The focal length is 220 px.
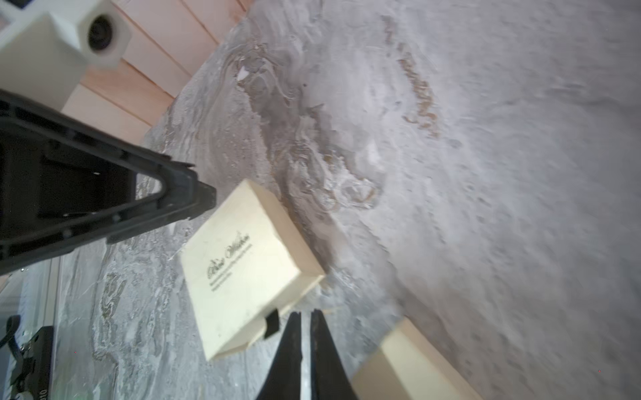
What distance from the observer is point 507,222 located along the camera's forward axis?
112 millimetres

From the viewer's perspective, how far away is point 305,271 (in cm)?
12.5

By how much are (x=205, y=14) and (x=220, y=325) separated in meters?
0.397

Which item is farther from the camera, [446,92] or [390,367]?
[446,92]

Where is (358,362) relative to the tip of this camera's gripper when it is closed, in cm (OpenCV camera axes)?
(2.8, 3.5, 3.0)

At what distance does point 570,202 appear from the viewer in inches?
4.08

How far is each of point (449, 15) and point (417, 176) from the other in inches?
4.64

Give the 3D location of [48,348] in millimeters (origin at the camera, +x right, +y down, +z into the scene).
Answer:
(-327, 179, 283)

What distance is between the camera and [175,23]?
13.16 inches

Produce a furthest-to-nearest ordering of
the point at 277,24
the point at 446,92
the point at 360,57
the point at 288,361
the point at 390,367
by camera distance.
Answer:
the point at 277,24, the point at 360,57, the point at 446,92, the point at 390,367, the point at 288,361

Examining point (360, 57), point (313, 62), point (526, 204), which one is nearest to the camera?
point (526, 204)

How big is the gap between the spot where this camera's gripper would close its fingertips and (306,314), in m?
0.055

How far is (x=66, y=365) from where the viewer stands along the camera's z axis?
26.0cm

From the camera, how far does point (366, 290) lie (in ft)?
0.439

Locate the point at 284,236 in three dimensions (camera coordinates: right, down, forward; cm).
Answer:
(-1.4, 2.2, 13.5)

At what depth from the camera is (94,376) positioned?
23.0cm

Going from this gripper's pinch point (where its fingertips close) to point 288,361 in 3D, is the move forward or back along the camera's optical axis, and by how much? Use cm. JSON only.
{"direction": "back", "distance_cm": 2.8}

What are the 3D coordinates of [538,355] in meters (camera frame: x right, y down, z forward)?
(0.098, 0.062, 0.095)

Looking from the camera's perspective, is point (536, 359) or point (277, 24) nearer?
point (536, 359)

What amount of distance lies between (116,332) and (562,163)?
37.8 centimetres

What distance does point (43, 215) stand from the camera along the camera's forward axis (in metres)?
0.099

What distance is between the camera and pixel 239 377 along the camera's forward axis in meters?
0.155

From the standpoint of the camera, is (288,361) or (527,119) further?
(527,119)

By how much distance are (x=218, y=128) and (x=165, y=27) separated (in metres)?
0.209

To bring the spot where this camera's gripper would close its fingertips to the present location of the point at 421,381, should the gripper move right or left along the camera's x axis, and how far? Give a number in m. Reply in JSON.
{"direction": "right", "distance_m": 0.042}

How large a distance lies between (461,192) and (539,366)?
3.02 inches

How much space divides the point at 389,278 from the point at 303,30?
0.241 metres
